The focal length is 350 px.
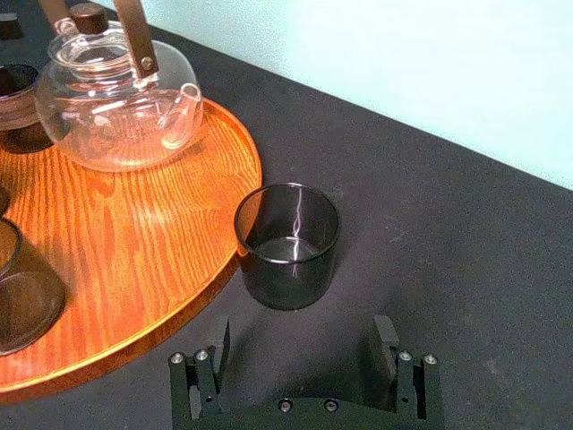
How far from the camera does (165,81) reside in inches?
11.34

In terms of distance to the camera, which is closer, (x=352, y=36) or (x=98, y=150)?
(x=98, y=150)

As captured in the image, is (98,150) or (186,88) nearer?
(186,88)

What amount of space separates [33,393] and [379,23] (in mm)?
395

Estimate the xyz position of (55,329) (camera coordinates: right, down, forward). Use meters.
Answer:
(-0.150, 0.070, 0.225)

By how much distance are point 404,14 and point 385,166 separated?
13.8cm

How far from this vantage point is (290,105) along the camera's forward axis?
1.326 ft

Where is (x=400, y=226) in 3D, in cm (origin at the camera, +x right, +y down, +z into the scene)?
(9.1, 0.5, 28.5)

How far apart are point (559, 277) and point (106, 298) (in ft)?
1.053

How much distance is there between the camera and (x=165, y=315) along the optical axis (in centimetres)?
21.3

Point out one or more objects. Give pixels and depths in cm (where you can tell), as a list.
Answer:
- tray (144, 243): 27.2 cm
- glass (286, 245)

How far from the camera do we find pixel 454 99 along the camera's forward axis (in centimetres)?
33.7

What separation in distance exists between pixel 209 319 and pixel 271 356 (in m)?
0.048

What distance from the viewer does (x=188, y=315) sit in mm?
226

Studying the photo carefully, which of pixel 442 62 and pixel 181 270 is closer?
pixel 181 270

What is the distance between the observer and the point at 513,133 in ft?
1.058

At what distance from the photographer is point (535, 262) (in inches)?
10.29

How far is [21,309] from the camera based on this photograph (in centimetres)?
20.4
